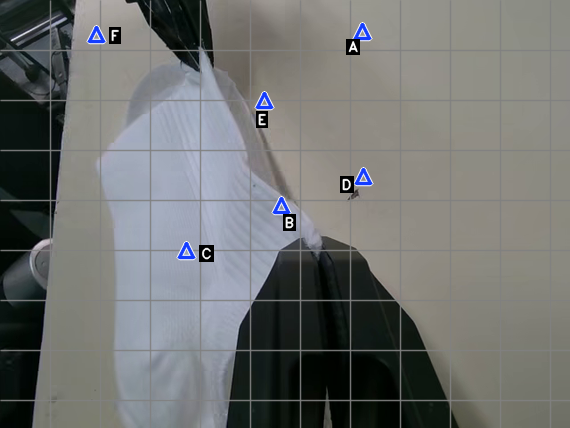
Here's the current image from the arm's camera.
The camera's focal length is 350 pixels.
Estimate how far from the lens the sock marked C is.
~151 mm
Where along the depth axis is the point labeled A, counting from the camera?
~212 mm
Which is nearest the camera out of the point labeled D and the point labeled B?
the point labeled B
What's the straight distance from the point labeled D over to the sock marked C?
~85 mm
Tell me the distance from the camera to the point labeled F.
~321 mm
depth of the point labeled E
~207 mm
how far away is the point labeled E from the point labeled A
~74 mm
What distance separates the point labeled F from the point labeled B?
~319 mm
